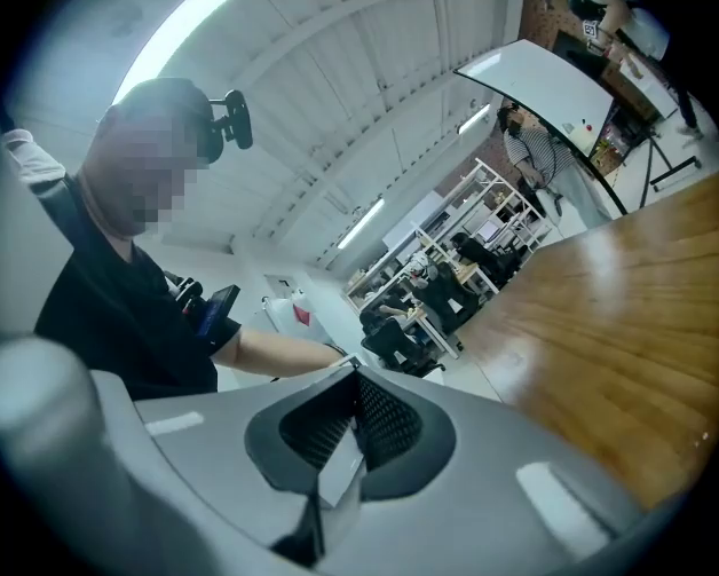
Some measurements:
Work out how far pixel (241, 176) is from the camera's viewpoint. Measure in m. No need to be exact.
1.28 m
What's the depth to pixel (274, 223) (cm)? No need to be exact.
205 cm
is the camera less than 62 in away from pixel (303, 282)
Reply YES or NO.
NO
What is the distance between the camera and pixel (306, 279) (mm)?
2262 mm
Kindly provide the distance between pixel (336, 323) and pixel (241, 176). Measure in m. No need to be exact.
2.10 m
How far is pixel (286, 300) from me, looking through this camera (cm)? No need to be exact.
105 cm
